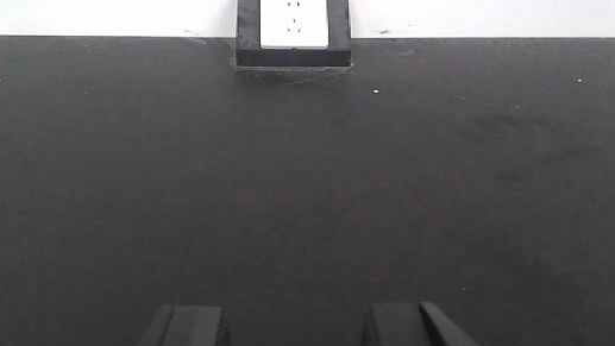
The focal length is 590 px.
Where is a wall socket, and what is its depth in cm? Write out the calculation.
Position in the image: (292, 12)
Opposite edges: (259, 18), (327, 18)
Apparent span = 327 - 259 = 68 px
Physical span ~ 8.5 cm
Distance = focal length * physical span / apparent span = 590 * 8.5 / 68 = 73.8 cm
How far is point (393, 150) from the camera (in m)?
0.60
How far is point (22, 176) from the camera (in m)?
0.56
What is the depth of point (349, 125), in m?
0.64
